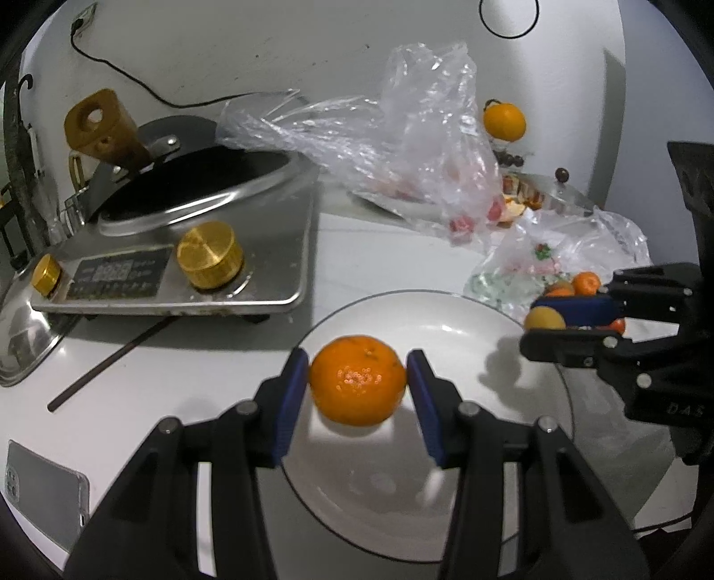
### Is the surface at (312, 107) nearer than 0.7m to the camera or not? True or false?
True

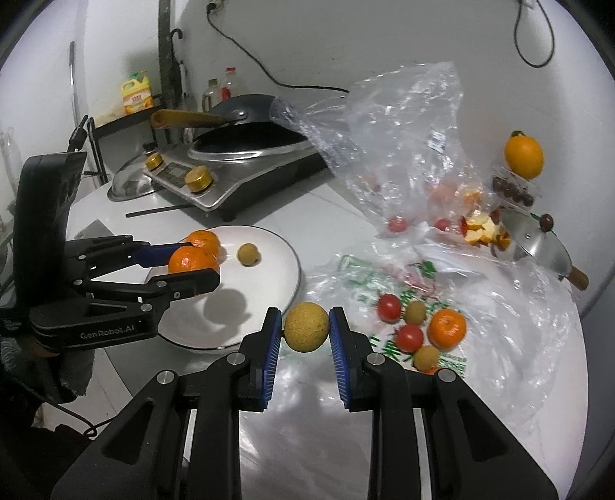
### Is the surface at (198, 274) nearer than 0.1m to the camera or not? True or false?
False

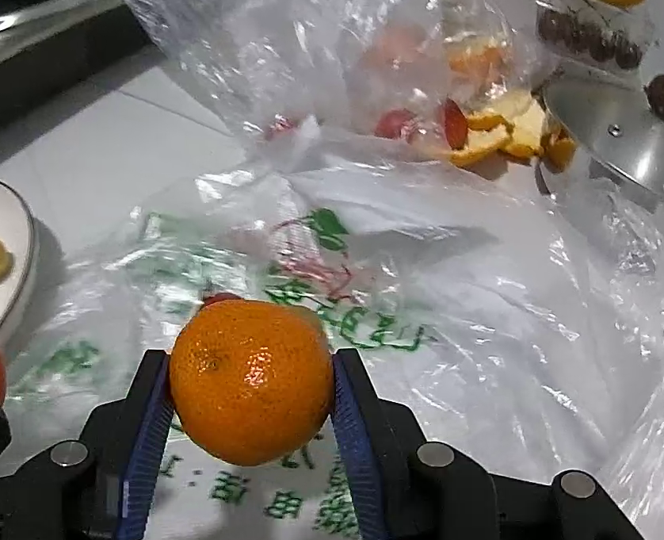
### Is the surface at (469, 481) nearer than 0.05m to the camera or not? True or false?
False

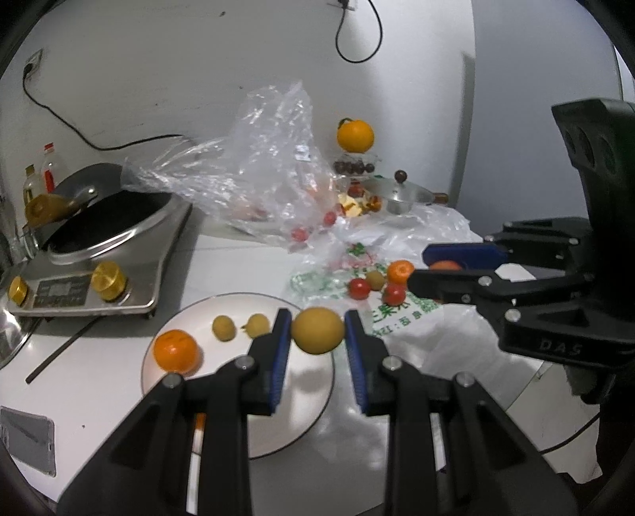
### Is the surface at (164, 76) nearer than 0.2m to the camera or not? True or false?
False

